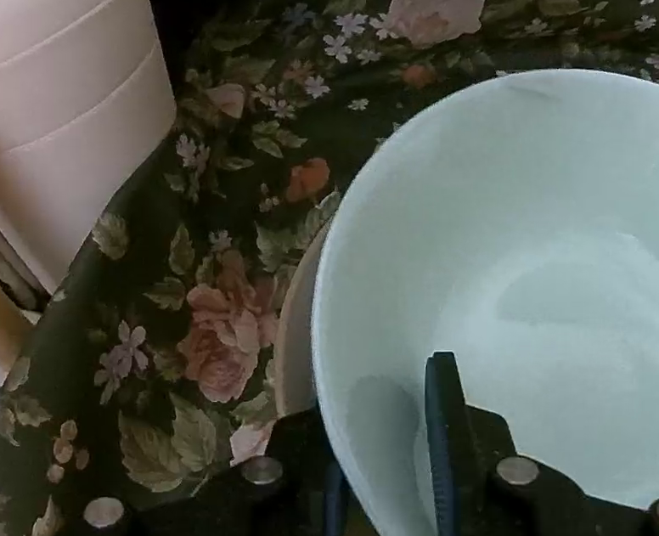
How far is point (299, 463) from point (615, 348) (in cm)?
10.2

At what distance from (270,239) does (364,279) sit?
0.112 meters

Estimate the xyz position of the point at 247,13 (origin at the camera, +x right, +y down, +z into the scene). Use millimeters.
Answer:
(-43, -123, 231)

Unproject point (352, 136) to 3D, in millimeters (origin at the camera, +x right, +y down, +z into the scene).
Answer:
(10, -62, 241)

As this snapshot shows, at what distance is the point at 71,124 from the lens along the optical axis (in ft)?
0.417

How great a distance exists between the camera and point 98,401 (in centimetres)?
14.6

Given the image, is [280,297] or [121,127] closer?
[121,127]

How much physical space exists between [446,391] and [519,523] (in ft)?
0.116

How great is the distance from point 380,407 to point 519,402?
0.155 ft

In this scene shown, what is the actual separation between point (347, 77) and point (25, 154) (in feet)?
0.591

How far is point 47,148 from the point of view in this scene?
12.7 centimetres

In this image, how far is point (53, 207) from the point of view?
142 mm

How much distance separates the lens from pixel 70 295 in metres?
0.134

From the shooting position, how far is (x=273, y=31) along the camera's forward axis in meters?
0.241

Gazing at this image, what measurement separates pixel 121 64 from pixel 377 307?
97 mm

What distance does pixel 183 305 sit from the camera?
0.597 ft

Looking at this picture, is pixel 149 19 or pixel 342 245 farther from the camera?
pixel 149 19

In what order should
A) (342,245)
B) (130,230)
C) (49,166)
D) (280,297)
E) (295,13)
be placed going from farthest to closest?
(295,13) → (280,297) → (130,230) → (49,166) → (342,245)

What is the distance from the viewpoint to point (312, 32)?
0.799 ft

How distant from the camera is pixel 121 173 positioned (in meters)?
0.149

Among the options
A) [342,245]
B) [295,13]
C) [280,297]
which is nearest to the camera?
[342,245]

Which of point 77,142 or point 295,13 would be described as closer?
point 77,142

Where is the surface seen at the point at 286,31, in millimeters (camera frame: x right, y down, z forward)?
(-24, -117, 242)
